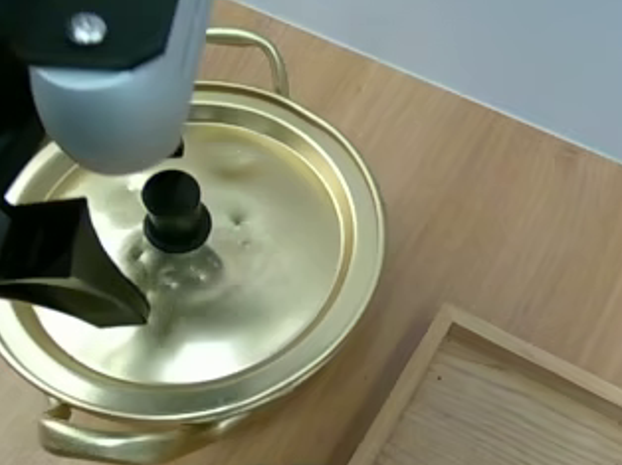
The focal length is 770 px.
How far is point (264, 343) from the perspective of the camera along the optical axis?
0.987 ft

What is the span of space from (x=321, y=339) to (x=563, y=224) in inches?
7.28

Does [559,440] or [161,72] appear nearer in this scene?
[161,72]

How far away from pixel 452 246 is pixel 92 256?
214 millimetres

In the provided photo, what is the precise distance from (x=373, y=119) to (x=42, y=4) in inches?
12.32

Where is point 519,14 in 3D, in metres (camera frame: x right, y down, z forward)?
(0.110, -0.115, 0.406)

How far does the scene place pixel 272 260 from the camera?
0.32 meters

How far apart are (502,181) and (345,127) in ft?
0.32

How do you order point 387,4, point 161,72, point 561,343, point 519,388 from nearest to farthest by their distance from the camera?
point 161,72 < point 519,388 < point 561,343 < point 387,4

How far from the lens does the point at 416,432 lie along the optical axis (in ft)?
1.12

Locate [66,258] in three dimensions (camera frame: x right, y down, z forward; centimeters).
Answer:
(-7.4, 0.8, 24.2)

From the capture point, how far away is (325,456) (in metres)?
0.35

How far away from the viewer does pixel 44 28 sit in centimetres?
16.3

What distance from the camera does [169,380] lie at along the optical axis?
294 mm

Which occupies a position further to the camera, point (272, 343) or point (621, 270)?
point (621, 270)

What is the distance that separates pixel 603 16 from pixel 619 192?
102mm

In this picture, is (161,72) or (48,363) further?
(48,363)

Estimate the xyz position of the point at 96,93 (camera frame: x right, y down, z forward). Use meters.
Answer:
(-0.043, -0.027, 0.160)

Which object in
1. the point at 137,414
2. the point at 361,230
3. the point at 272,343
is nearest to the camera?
the point at 137,414

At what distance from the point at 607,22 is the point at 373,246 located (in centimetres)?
17.4

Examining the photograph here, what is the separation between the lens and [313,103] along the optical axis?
0.47 meters

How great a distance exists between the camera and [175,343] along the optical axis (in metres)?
0.30

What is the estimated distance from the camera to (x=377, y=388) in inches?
14.35
